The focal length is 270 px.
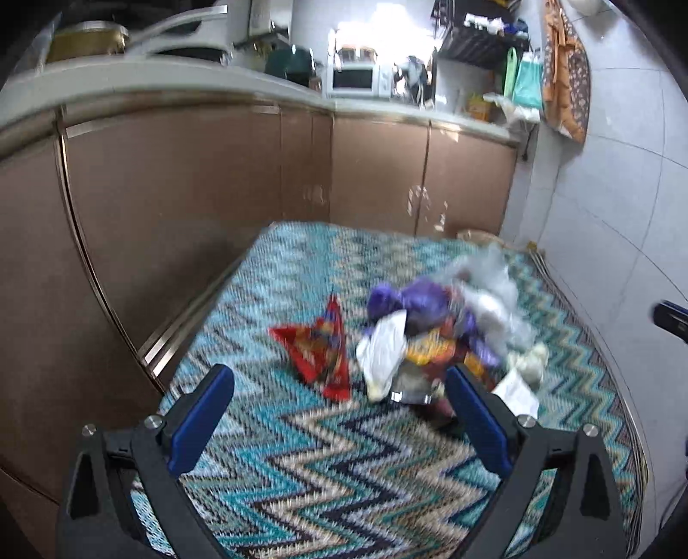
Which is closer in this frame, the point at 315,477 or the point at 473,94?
the point at 315,477

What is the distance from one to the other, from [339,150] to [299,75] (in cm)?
46.4

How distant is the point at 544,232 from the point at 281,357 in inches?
49.67

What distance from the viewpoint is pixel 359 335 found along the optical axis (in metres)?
0.30

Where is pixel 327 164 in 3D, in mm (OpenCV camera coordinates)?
(-60, -576, 1125)

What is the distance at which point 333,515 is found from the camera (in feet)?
0.46

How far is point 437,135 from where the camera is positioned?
39.73 inches

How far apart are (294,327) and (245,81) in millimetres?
478

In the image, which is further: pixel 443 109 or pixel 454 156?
pixel 443 109

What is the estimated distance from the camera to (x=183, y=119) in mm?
274

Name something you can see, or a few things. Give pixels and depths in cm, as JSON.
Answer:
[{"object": "zigzag mat", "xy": [344, 464], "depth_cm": 17.8}, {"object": "red wrapper", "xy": [318, 348], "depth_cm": 23.7}]

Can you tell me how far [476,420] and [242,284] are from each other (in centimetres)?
34.9

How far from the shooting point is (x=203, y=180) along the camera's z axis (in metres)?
0.37

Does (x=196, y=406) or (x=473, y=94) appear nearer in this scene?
(x=196, y=406)

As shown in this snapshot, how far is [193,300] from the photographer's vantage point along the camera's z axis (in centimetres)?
40.0

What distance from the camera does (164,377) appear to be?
31.9 centimetres

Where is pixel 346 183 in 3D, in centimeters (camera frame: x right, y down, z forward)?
(2.9, -52.4, 123.7)

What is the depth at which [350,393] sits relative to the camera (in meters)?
0.24
